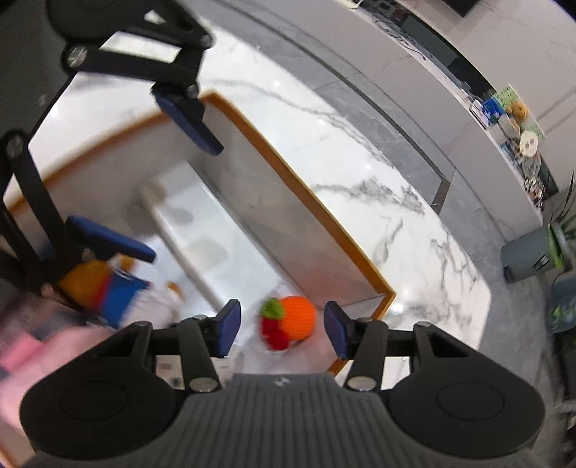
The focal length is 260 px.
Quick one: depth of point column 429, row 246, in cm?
40.7 cm
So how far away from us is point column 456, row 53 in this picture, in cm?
109.0 cm
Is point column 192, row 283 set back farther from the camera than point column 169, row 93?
yes
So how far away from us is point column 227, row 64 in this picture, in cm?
40.3 cm
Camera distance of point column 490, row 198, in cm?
129.5 cm
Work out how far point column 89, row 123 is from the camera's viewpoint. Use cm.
24.8 cm
